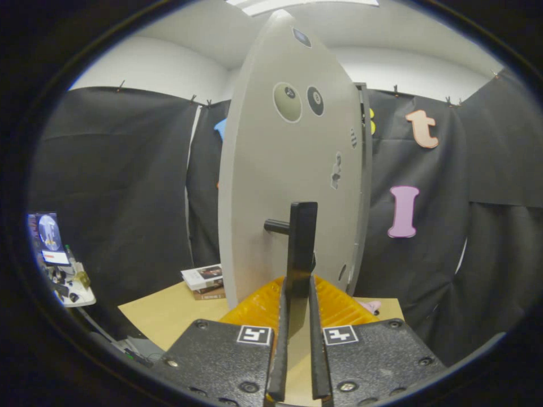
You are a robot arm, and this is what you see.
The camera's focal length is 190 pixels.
more distant of the spot at <360, 237> / the spot at <378, 132>:
the spot at <378, 132>
more distant of the spot at <208, 287> / the spot at <203, 233>:
the spot at <203, 233>
more distant of the spot at <172, 142> / the spot at <396, 130>:
the spot at <172, 142>
Euclidean the spot at <378, 132>–the spot at <172, 142>:
51.7 inches
range to the spot at <390, 131>:
30.8 inches
